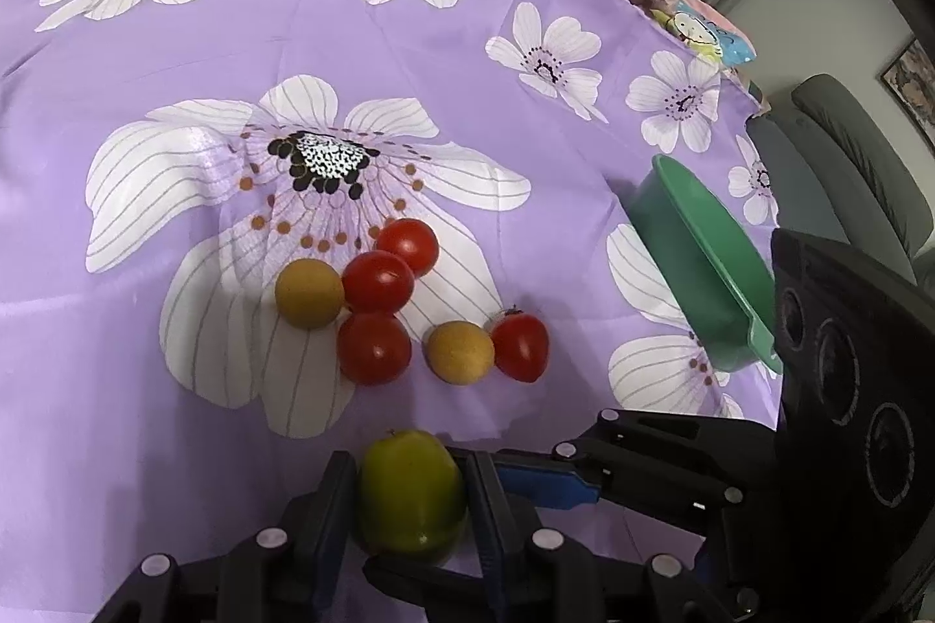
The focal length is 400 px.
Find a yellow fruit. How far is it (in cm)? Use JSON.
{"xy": [310, 293], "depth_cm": 13.7}
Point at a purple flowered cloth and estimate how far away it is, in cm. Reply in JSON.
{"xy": [151, 126], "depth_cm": 11.9}
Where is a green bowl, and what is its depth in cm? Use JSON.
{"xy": [716, 275], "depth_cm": 19.8}
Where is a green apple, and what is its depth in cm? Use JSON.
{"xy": [411, 483], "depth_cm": 10.4}
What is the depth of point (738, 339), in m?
0.205
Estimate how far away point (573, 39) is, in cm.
43.1
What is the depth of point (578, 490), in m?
0.117
